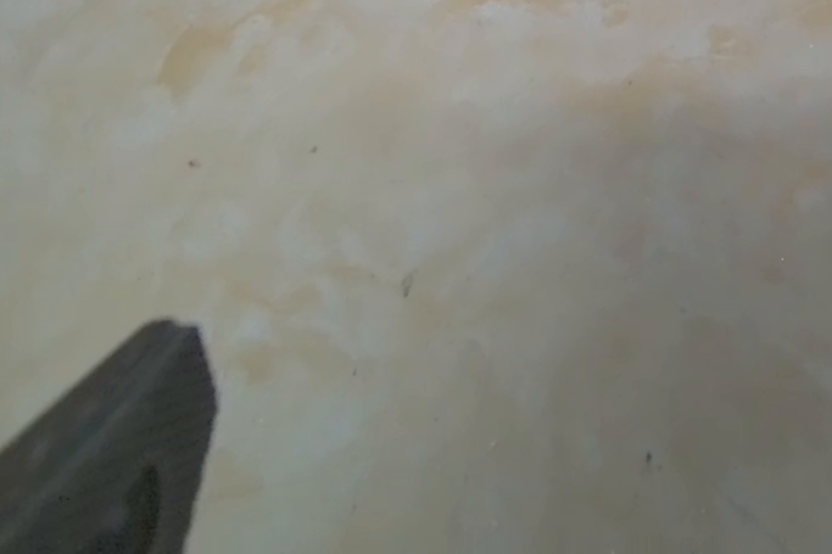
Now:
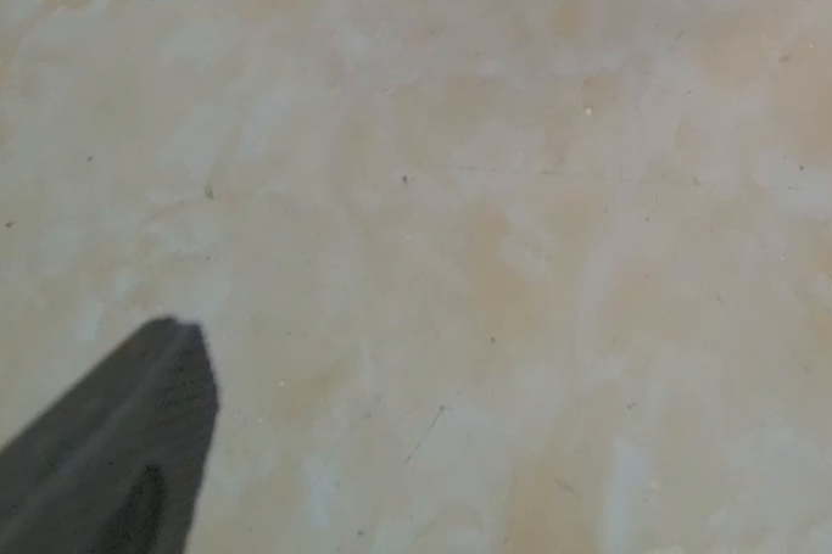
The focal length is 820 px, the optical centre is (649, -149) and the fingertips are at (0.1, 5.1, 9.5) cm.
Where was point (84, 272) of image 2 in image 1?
[221, 280]
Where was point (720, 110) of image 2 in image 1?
out of view
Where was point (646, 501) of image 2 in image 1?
out of view
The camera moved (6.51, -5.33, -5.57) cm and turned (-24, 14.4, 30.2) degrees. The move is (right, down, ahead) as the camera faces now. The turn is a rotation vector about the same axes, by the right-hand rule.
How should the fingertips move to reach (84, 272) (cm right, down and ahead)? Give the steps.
Same point in image 1: (221, 280)
Lens distortion: small, but non-square pixels can throw off triangulation
Depth ≈ 23.4 cm
Right of the camera ≈ -16.2 cm
Down from the camera ≈ 11.2 cm
Offset = (right, down, depth) - fingertips = (-16.2, 11.2, 23.4) - (0.1, 5.1, 9.5) = (-16.3, 6.1, 13.9) cm
Between the fingers? no
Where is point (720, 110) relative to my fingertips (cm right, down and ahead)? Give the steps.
Same point in image 1: out of view, so can't triangulate
Depth ≈ 23.1 cm
Right of the camera ≈ 2.0 cm
Down from the camera ≈ 6.8 cm
Offset = (right, down, depth) - fingertips = (2.0, 6.8, 23.1) - (0.1, 5.1, 9.5) = (1.9, 1.7, 13.6) cm
Between the fingers? no
